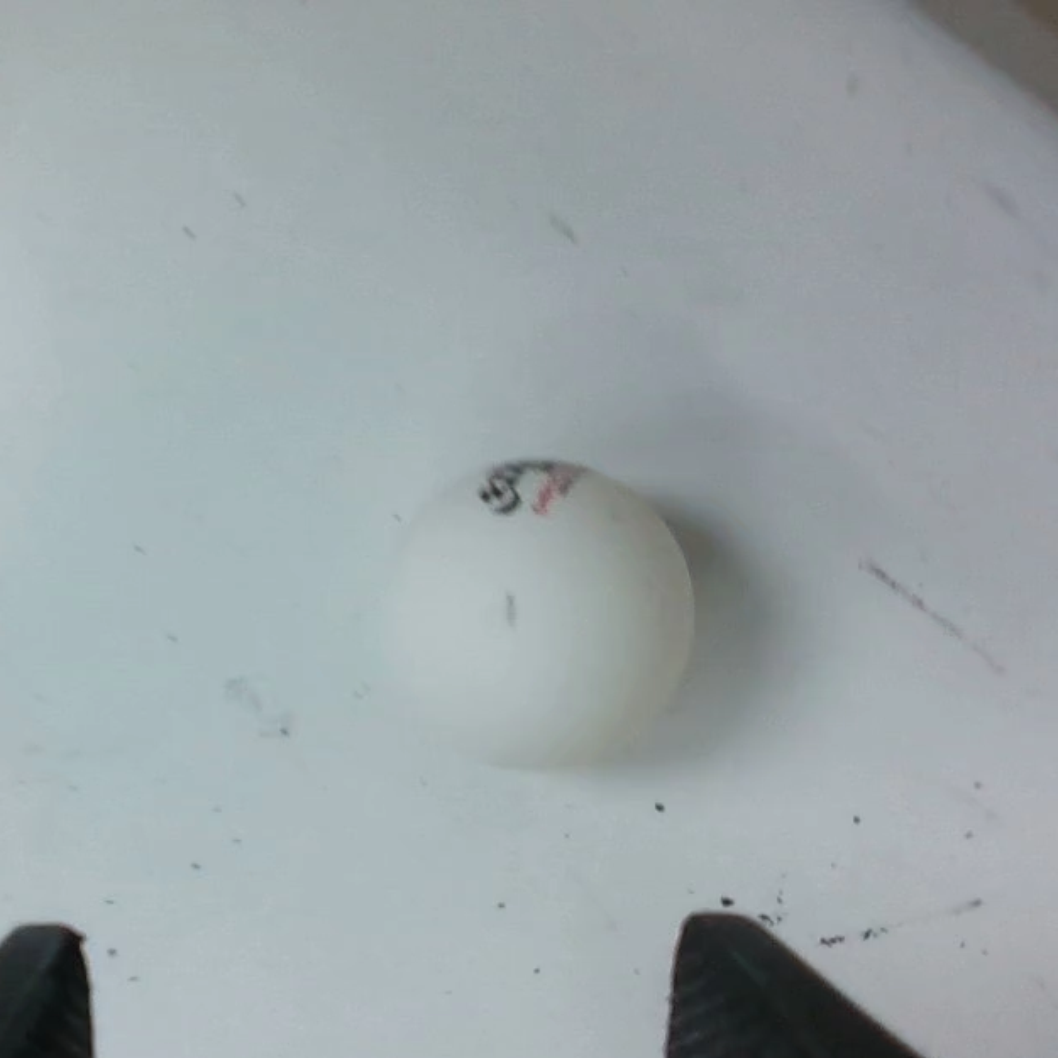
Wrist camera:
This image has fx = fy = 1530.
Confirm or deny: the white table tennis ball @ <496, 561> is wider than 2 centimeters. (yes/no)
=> yes
